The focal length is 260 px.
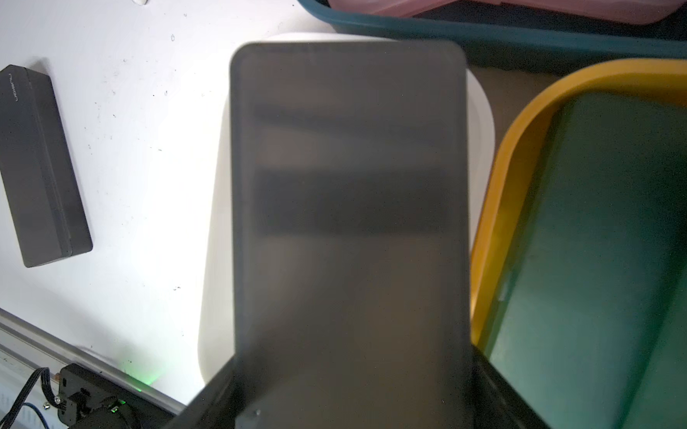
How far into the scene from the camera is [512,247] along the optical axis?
14.0 centimetres

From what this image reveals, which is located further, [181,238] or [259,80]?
[181,238]

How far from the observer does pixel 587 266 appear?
0.398ft

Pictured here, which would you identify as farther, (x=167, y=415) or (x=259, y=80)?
(x=167, y=415)

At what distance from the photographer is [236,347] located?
0.259 ft

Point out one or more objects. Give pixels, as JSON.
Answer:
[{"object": "black pencil case", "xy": [351, 219]}]

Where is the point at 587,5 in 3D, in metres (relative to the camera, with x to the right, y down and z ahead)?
(0.147, -0.117, 0.146)

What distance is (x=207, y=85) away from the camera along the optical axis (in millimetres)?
241

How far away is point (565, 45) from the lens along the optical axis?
110 millimetres

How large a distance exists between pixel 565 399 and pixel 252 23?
1.052 feet

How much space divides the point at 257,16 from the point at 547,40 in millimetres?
214

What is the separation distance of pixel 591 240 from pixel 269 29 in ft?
0.850

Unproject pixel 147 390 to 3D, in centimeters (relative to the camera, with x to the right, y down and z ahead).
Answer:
(-21.6, 18.2, 30.1)

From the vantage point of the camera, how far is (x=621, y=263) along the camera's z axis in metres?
0.117

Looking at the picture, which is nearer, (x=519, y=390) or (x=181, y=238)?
(x=519, y=390)

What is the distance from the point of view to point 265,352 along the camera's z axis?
7.8 cm

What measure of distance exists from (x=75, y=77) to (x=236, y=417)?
0.380 m

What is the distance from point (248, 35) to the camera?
22.4 cm
